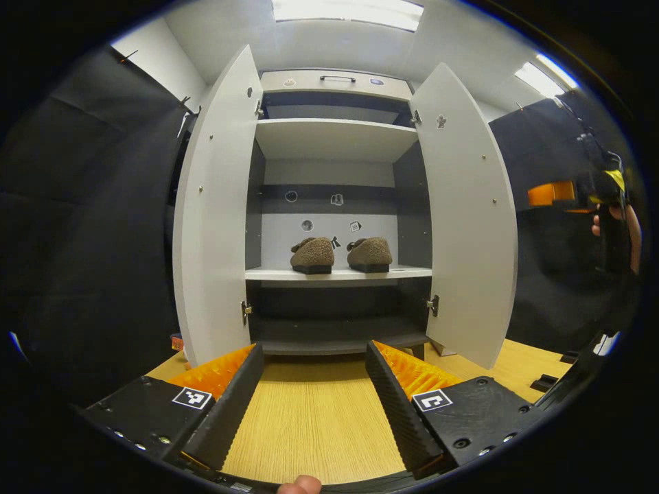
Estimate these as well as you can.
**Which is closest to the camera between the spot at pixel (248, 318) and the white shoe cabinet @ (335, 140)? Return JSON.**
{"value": "spot at pixel (248, 318)"}

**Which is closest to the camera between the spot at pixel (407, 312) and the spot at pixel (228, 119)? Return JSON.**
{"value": "spot at pixel (228, 119)"}

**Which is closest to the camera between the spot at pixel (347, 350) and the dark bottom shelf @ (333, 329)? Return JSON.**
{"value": "spot at pixel (347, 350)"}

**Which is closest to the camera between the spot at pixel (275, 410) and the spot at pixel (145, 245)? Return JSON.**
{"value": "spot at pixel (275, 410)"}

